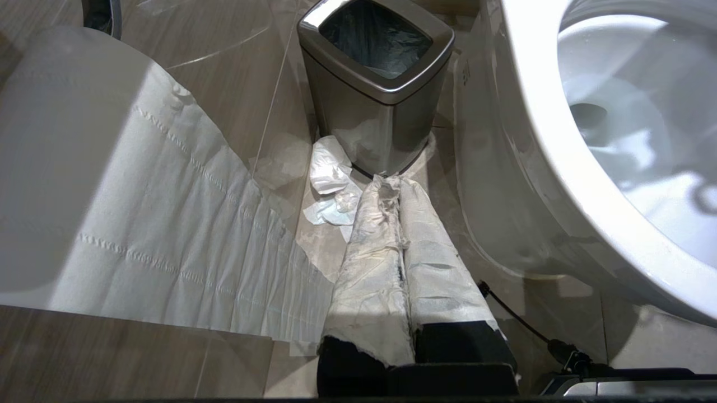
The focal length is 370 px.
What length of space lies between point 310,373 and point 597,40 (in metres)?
0.691

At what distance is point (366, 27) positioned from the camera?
1.989 ft

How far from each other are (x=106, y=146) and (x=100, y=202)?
19 millimetres

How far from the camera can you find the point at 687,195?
49.1cm

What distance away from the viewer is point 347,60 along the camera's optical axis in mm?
526

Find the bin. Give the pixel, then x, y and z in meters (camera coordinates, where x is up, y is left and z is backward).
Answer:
(375, 84), at (0.168, -0.020, -0.510)

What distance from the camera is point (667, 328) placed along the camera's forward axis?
2.200ft

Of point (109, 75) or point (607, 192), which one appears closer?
point (109, 75)

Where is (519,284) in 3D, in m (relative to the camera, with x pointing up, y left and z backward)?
(-0.149, -0.302, -0.701)

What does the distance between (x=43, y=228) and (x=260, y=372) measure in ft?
1.828

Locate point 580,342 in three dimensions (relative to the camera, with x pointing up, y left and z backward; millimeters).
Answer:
(-246, -392, -657)

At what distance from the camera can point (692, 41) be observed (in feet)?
1.596

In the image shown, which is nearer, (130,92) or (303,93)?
(130,92)

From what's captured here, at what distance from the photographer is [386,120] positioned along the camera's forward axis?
1.844 ft

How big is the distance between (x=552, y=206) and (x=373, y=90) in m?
0.281

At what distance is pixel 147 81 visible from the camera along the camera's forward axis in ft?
0.456

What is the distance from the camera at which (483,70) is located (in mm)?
649
